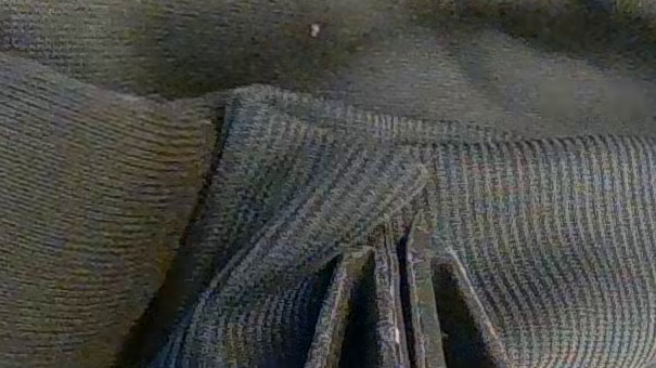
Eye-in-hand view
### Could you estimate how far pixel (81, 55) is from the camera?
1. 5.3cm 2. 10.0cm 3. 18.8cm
2

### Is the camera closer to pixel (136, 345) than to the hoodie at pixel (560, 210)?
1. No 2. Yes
2

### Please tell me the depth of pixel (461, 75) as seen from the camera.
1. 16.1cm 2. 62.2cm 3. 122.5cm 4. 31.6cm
1

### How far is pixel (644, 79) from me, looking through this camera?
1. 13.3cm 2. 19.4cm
2

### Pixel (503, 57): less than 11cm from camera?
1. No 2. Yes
1

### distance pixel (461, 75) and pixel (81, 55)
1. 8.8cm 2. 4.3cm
1

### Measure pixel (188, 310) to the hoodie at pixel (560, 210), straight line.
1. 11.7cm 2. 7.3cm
2

